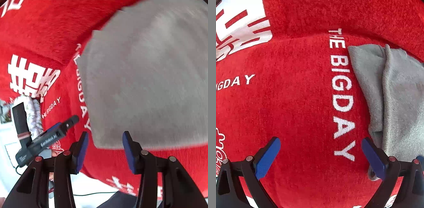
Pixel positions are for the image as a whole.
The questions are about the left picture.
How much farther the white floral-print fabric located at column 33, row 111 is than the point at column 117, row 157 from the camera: 343 millimeters.
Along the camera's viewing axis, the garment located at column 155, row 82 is 116 millimeters out.
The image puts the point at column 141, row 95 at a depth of 131 millimeters.
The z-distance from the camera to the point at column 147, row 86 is 125 millimeters.
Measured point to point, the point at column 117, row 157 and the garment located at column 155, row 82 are 154 millimeters apart.
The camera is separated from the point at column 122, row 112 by 157 millimeters.
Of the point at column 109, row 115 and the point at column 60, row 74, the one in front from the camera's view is the point at column 109, row 115.
